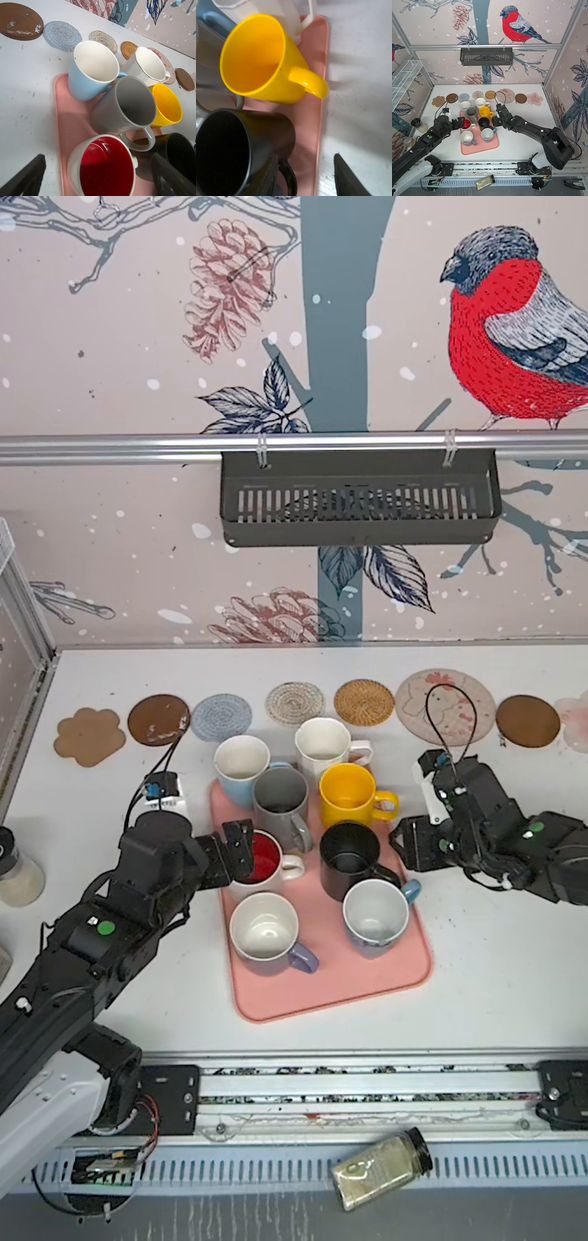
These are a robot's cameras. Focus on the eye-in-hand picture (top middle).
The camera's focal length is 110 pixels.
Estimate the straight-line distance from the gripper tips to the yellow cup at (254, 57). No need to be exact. 13 cm
